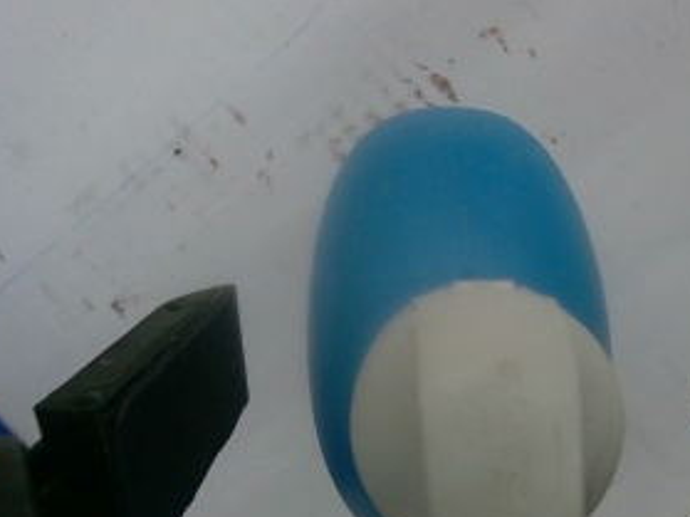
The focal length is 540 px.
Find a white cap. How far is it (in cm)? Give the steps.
Pixel: (488, 424)
Endpoints: (352, 426), (621, 426)
Span in pixels = 621 - 352 = 269 px
True span ≈ 3.0 cm
Depth = focal length · true span / span in pixels = 540 · 3.0 / 269 = 6.0 cm
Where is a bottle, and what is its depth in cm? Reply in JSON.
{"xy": [466, 397], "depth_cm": 5.6}
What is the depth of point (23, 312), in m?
0.244
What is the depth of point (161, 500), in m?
0.071
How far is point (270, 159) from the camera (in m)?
0.245
